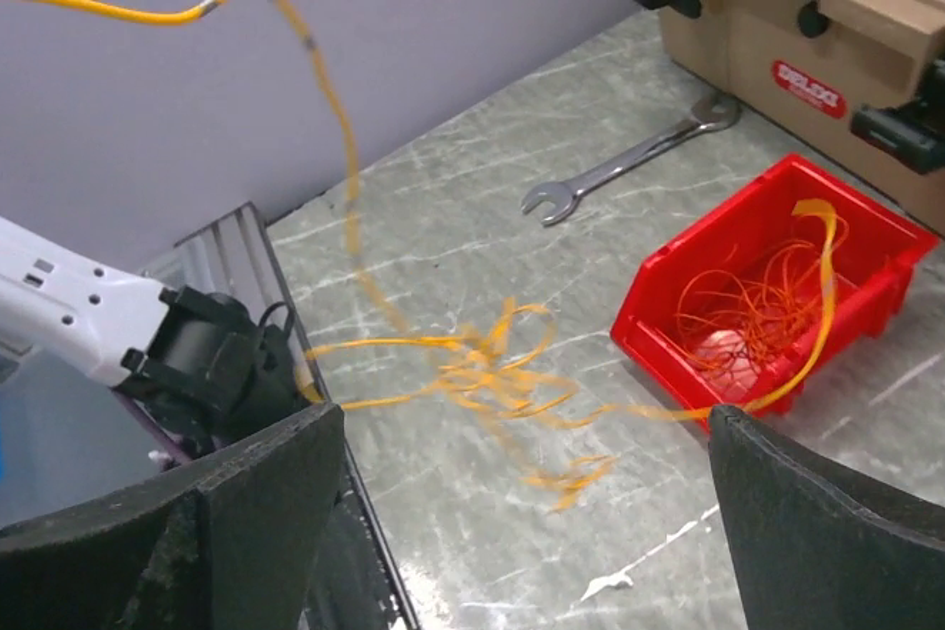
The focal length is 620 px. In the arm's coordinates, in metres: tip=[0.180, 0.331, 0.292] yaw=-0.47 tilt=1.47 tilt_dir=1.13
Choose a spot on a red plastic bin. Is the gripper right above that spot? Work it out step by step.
Red plastic bin: at (730, 242)
Going straight down, the gripper lands at: (650, 625)
Gap right in the image ≈ 0.086 m
Gap up in the image ≈ 0.243 m
Image right, in the arm's axes = (cos(yaw), sin(yaw)) = (cos(-0.47), sin(-0.47)) = (0.892, -0.453)
Image up, in the arm's axes = (-sin(yaw), cos(yaw)) = (0.453, 0.892)
Move = gap right * image right + gap up * image up = 0.086 * (0.892, -0.453) + 0.243 * (0.453, 0.892) = (0.187, 0.178) m
Goal = tip + move = (0.180, 0.331) + (0.187, 0.178) = (0.367, 0.509) m
Distance to move = sqrt(0.187^2 + 0.178^2) = 0.258 m
Lined up (within 0.02 m)? 0.258 >= 0.02, so no
